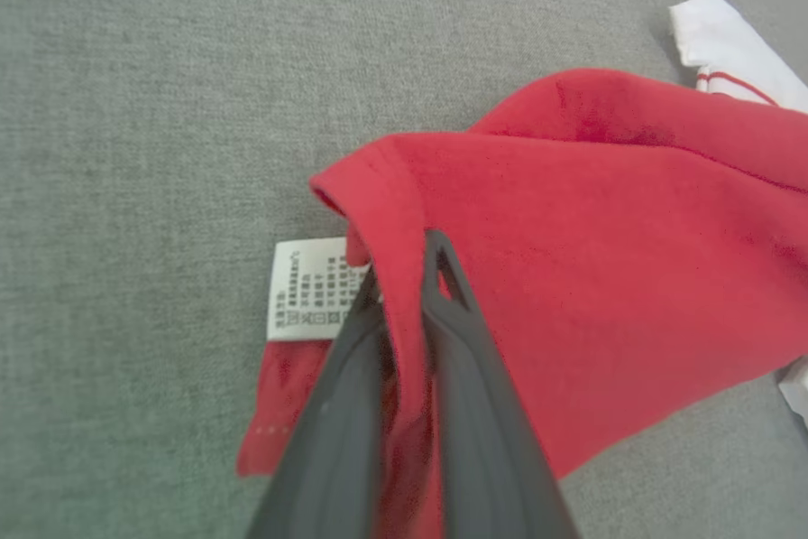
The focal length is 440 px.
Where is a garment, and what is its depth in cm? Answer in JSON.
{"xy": [681, 248], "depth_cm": 16.2}
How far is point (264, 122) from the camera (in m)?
0.13
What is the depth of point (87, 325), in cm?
9.7
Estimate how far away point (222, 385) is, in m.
0.10
